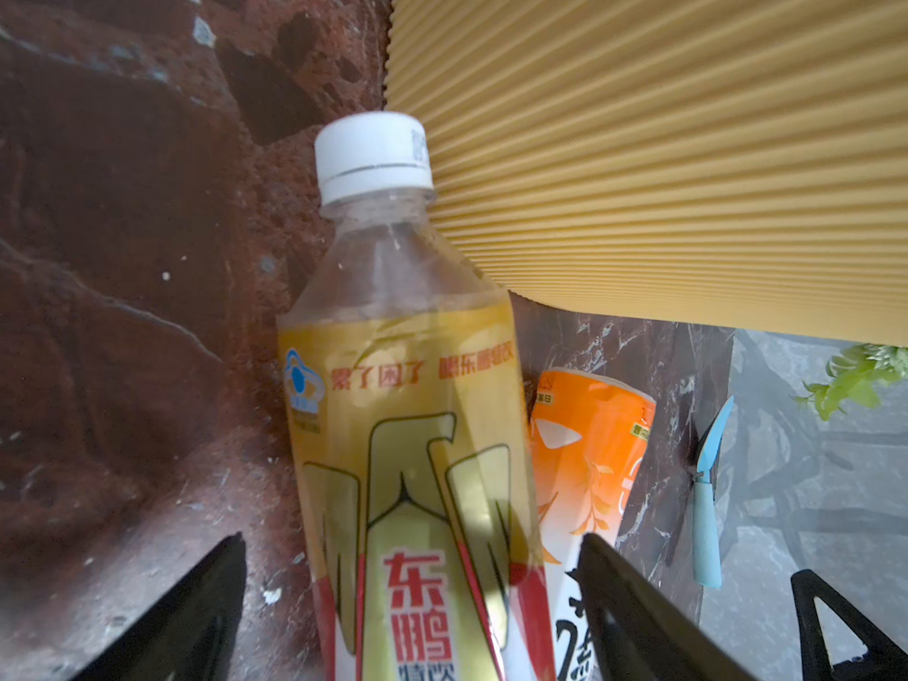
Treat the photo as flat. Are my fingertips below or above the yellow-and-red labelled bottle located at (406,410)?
Below.
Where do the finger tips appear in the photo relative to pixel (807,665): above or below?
Above.
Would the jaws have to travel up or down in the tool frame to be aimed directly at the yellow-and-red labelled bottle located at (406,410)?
Up.
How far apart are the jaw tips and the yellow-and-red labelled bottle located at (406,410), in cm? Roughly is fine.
Approximately 4cm.
